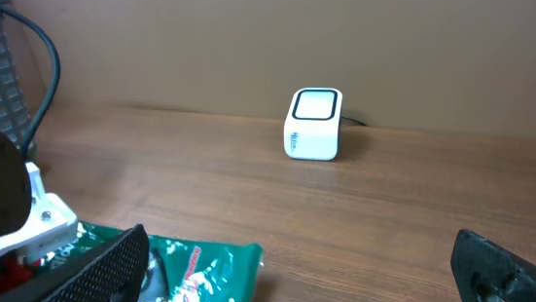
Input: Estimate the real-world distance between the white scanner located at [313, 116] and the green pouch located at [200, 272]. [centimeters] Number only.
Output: 30.5
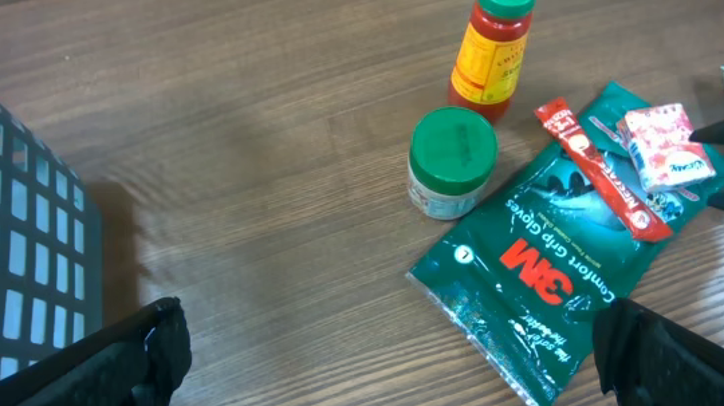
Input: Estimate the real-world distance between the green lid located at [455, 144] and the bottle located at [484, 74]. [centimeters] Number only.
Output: 7.2
